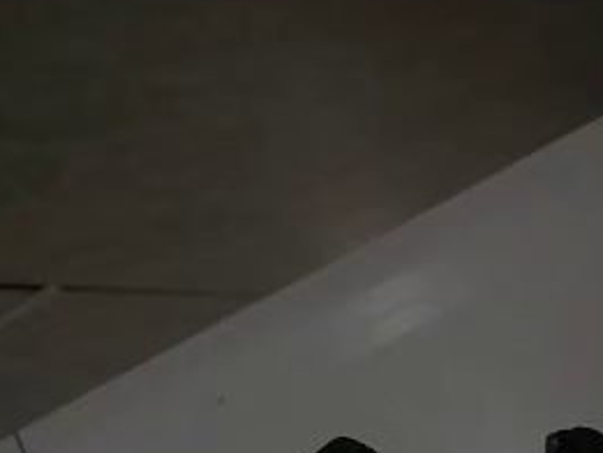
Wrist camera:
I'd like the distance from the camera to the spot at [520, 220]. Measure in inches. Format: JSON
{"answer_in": 25.7}
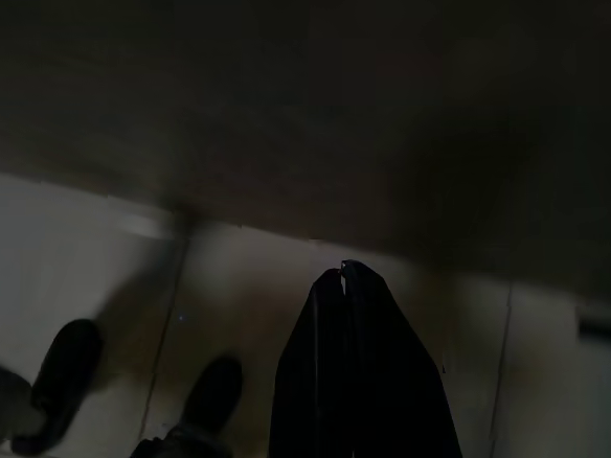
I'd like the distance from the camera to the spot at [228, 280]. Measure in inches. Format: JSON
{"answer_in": 25.6}
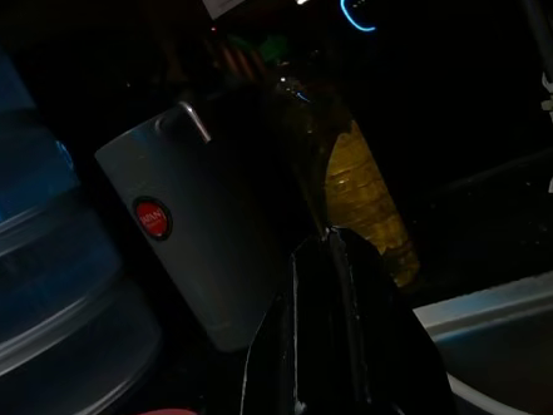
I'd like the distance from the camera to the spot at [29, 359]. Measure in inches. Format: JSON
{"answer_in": 19.7}
